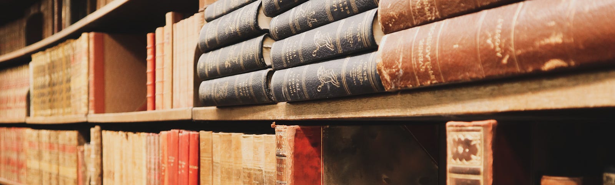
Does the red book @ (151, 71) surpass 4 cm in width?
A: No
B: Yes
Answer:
A: No
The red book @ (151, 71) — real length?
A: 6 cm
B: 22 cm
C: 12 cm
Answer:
B: 22 cm
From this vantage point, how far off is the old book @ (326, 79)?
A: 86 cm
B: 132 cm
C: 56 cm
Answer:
B: 132 cm
